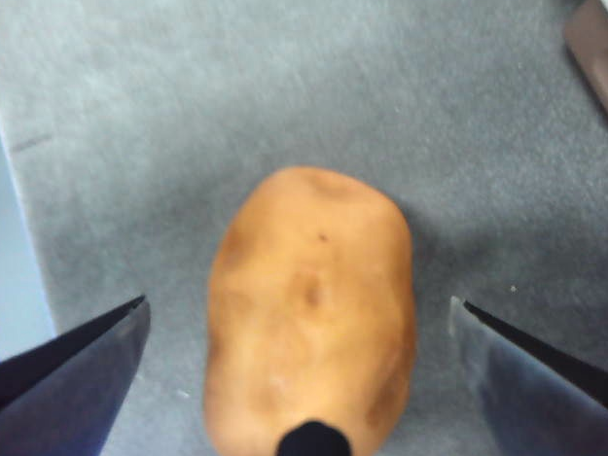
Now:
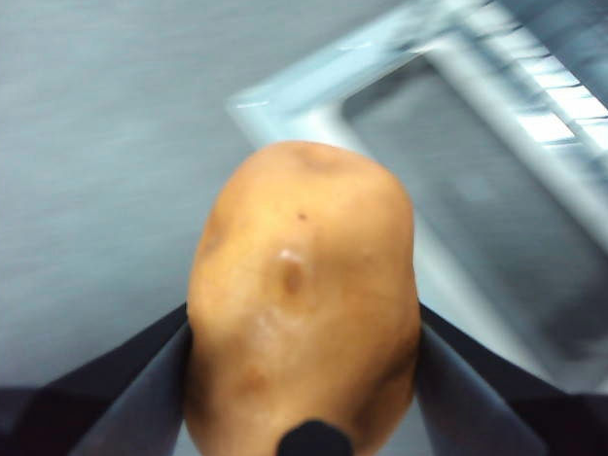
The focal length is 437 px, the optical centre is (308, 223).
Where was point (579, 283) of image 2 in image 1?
out of view
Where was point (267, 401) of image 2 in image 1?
moved
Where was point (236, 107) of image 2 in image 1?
out of view
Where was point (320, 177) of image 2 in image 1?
moved
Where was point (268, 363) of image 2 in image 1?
moved
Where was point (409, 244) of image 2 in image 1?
moved
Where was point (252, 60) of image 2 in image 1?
out of view
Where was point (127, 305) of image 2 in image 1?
[280, 136]
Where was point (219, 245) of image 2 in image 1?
moved
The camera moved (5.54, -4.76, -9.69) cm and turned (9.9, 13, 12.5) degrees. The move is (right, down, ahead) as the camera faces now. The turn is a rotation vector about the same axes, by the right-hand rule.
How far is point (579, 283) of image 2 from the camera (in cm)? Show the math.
Match in image 1: out of view, so can't triangulate
Depth ≈ 28.6 cm
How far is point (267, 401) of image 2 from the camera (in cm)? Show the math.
Match in image 1: it moved, so can't triangulate
Depth ≈ 8.5 cm
